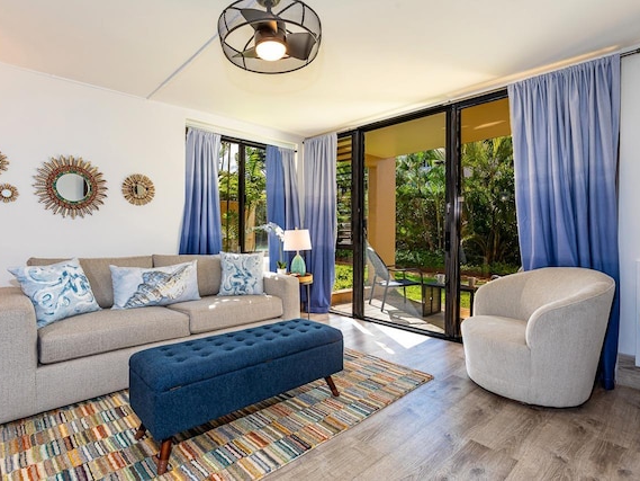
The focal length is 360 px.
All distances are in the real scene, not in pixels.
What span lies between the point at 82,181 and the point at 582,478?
4140 mm

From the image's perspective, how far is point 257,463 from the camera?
5.72 ft

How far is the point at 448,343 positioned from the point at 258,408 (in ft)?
7.25

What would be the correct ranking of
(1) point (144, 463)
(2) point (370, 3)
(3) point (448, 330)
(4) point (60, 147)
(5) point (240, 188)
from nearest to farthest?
(1) point (144, 463)
(2) point (370, 3)
(4) point (60, 147)
(3) point (448, 330)
(5) point (240, 188)

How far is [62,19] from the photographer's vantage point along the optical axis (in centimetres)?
229

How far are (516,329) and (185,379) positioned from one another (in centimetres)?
224

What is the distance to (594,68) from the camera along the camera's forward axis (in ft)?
9.30

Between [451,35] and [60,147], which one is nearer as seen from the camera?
[451,35]

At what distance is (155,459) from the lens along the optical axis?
1.75 m

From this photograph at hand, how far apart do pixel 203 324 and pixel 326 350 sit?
114 centimetres

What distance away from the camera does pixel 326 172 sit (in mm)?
4936

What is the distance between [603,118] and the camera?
2764 millimetres

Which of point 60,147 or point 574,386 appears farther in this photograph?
point 60,147

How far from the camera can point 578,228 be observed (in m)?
2.85

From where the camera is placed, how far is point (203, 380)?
1.81 m

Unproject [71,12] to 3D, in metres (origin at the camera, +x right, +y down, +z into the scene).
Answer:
(-1.57, -1.44, 2.22)

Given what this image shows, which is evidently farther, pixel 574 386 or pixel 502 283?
pixel 502 283

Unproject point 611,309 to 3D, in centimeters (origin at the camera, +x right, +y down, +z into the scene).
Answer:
(207, 49, 264)

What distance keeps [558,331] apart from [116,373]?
2905 mm

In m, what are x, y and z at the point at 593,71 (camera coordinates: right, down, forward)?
(2.10, -1.30, 2.84)

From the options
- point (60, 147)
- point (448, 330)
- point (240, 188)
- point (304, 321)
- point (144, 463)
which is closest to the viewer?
point (144, 463)

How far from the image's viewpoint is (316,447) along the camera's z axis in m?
1.89

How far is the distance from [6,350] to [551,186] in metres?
3.96
